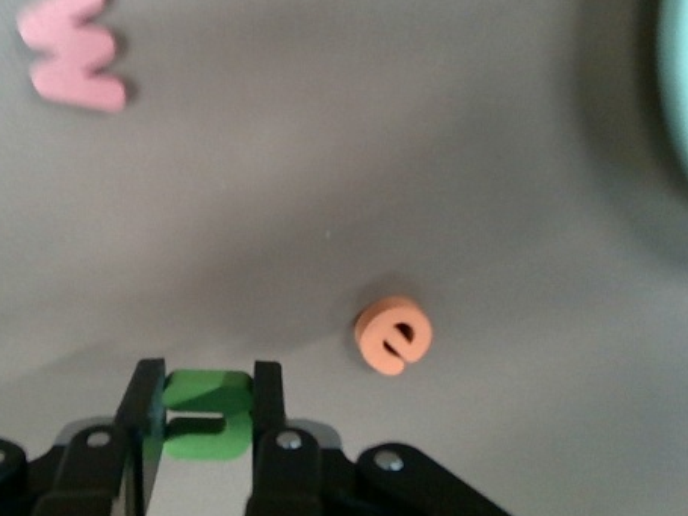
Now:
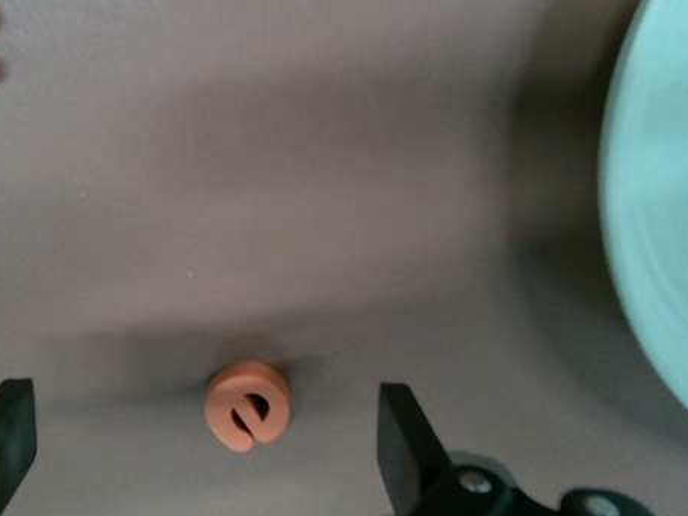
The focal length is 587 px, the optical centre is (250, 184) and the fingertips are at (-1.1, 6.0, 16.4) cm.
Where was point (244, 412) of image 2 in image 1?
[393, 340]
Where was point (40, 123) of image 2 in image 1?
[179, 130]
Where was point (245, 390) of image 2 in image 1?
[392, 322]
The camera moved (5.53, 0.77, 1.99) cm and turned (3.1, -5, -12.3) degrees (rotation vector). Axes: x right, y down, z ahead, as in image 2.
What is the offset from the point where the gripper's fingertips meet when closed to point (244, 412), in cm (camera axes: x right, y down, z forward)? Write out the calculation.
Match in image 1: (393, 340)
Lens distortion: small
With the camera's turn undone = (393, 340) rotated by (-3.1, 5, 12.3) degrees = (409, 412)
Parallax in x = 409 − 244 = 165 px
Pixels from centre = 409 − 250 = 159 px
Depth = (focal length × move right − pixels from centre × move ahead) ÷ parallax = (587 × 5.53 − 159 × 1.99) ÷ 165 = (3246.11 − 316.41) ÷ 165 = 2929.7 ÷ 165 = 17.8 cm
Right of the camera = (x − centre x) × depth ÷ focal length = (244 − 250) × 17.8 ÷ 587 = -0.2 cm
Down from the camera = (y − centre y) × depth ÷ focal length = (412 − 184) × 17.8 ÷ 587 = 6.9 cm
Offset = (right, down, depth) − fingertips = (-0.2, 6.9, 17.8) − (-1.1, 6.0, 16.4) = (0.9, 0.9, 1.4) cm
Between the fingers? maybe
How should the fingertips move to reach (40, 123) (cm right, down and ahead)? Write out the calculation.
Match in image 1: (179, 130)
Lens distortion: small
With the camera's turn undone = (179, 130) rotated by (-3.1, 5, 12.3) degrees = (240, 154)
Parallax in x = 240 − 40 = 200 px
Pixels from centre = 240 − 250 = -10 px
Depth = (focal length × move right − pixels from centre × move ahead) ÷ parallax = (587 × 5.53 − (-10) × 1.99) ÷ 200 = (3246.11 − (-19.9)) ÷ 200 = 3266.01 ÷ 200 = 16.3 cm
Right of the camera = (x − centre x) × depth ÷ focal length = (40 − 250) × 16.3 ÷ 587 = -5.8 cm
Down from the camera = (y − centre y) × depth ÷ focal length = (123 − 184) × 16.3 ÷ 587 = -1.7 cm
Offset = (right, down, depth) − fingertips = (-5.8, -1.7, 16.3) − (-1.1, 6.0, 16.4) = (-4.7, -7.7, -0.1) cm
Between the fingers? no
